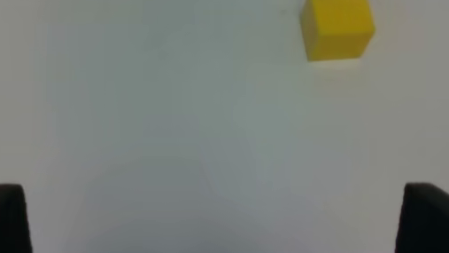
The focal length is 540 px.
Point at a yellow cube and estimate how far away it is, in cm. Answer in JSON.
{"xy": [337, 22], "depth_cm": 35.4}
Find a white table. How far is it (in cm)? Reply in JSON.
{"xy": [137, 75], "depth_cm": 36.8}
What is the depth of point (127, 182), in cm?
33.0
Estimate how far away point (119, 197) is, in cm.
32.6
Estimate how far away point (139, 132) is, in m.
0.347
